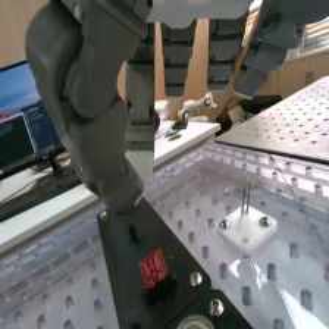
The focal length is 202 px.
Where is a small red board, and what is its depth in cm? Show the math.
Location: (154, 269)
Endpoints: (141, 272), (166, 266)
Span in the image = √((166 - 141)² + (272 - 266)²) = 26 px
Real span ≈ 1.9 cm
Depth = focal length · real span / span in the image = 202 · 1.9 / 26 = 14.8 cm
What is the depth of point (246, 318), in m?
0.13
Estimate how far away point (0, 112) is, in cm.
84.1
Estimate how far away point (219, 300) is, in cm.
13.3
